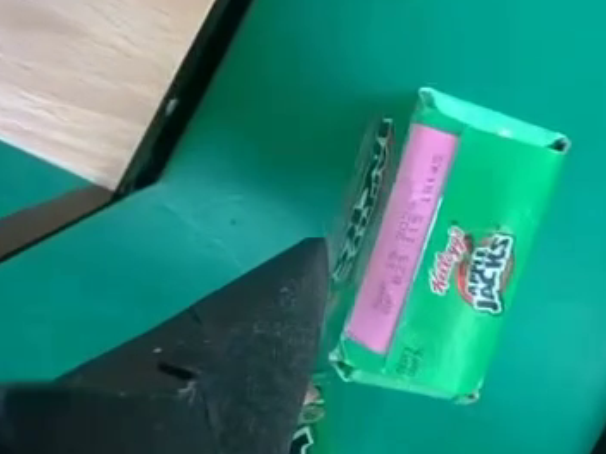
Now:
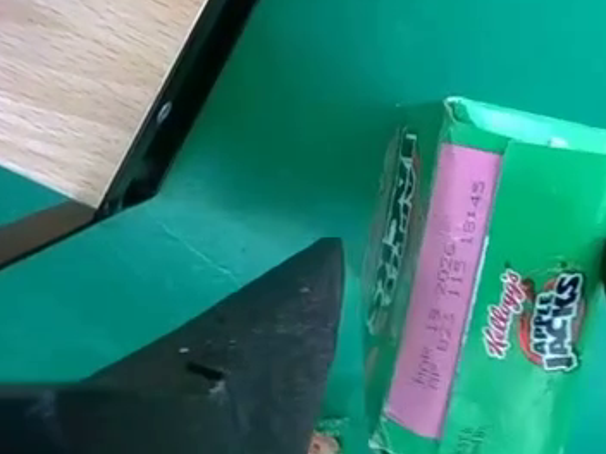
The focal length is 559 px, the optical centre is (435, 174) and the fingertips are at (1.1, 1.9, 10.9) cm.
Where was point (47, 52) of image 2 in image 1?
[71, 57]
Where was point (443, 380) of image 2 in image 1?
[394, 307]
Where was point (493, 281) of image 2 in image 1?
[441, 233]
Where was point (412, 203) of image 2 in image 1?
[383, 174]
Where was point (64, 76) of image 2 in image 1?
[85, 77]
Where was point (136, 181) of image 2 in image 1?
[145, 166]
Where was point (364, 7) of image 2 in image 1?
[344, 11]
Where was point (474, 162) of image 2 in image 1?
[436, 140]
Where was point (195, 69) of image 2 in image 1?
[197, 68]
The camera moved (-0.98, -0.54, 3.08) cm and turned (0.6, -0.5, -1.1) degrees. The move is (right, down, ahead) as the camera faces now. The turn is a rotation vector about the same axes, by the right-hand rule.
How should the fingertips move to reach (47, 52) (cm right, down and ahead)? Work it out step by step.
Match in image 1: (71, 57)
Lens distortion: small
Without the rotation = (71, 57) rotated by (-0.6, 0.5, 1.1) degrees = (81, 57)
Disparity in x = 81 - 47 = 34 px
Pixels from centre = 81 - 435 = -354 px
Depth = (focal length · move right - pixels from centre · move ahead) / disparity = (559 · (-0.98) - (-354) · 3.08) / 34 = (-547.82 - (-1090.32)) / 34 = 542.5 / 34 = 16.0 cm
Right of the camera ≈ -11.3 cm
Down from the camera ≈ -3.5 cm
Offset = (right, down, depth) - fingertips = (-11.3, -3.5, 16.0) - (1.1, 1.9, 10.9) = (-12.4, -5.4, 5.1) cm
Between the fingers? no
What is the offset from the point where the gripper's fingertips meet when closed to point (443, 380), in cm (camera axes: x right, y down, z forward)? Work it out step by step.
Match in image 1: (394, 307)
Lens distortion: small
Without the rotation = (394, 307) rotated by (-0.6, 0.5, 1.1) degrees = (396, 312)
Disparity in y = 312 - 380 = -68 px
Pixels from centre = 312 - 174 = 138 px
Depth = (focal length · move down - pixels from centre · move ahead) / disparity = (559 · (-0.54) - 138 · 3.08) / (-68) = (-301.86 - 425.04) / (-68) = -726.9 / (-68) = 10.7 cm
Right of the camera = (x - centre x) · depth / focal length = (443 - 435) · 10.7 / 559 = 0.2 cm
Down from the camera = (y - centre y) · depth / focal length = (380 - 174) · 10.7 / 559 = 3.9 cm
Offset = (right, down, depth) - fingertips = (0.2, 3.9, 10.7) - (1.1, 1.9, 10.9) = (-0.9, 2.0, -0.2) cm
Between the fingers? no
